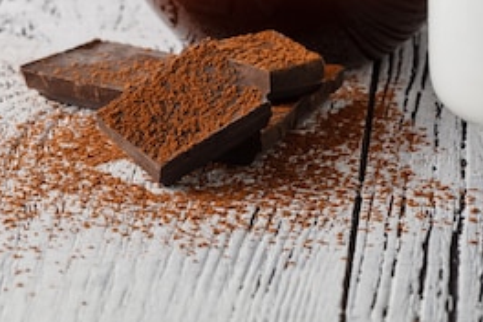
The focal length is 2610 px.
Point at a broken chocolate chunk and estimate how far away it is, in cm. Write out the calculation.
Pixel: (189, 112)
Edge pixels: (114, 141), (269, 79)
Apparent size = sqrt((269 - 114)^2 + (141 - 79)^2) = 167 px
Real size: about 4.2 cm
Distance from the camera = focal length * real size / apparent size = 2610 * 4.2 / 167 = 65.6 cm
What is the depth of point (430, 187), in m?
0.66
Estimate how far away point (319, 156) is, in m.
0.67
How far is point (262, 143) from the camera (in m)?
0.66
